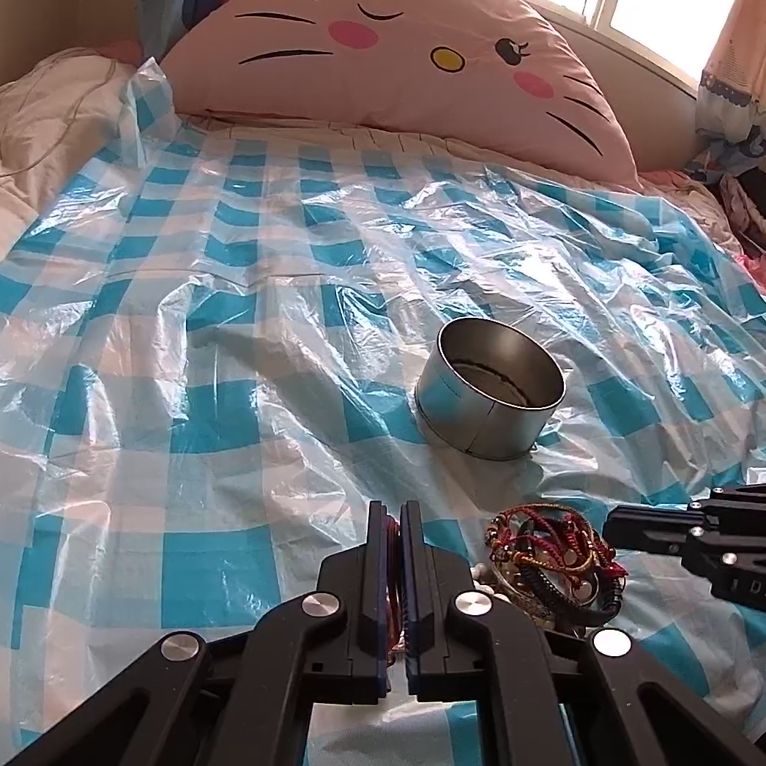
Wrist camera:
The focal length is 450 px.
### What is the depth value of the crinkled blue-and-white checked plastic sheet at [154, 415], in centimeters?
25.5 centimeters.

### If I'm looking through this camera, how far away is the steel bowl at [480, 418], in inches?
11.0 inches.

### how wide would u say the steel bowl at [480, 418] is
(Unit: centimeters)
8.8 centimeters.

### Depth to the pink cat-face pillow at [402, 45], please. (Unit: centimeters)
69.0 centimeters.

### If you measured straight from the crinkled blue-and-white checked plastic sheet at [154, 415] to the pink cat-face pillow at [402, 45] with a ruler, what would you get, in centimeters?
85.6 centimeters.

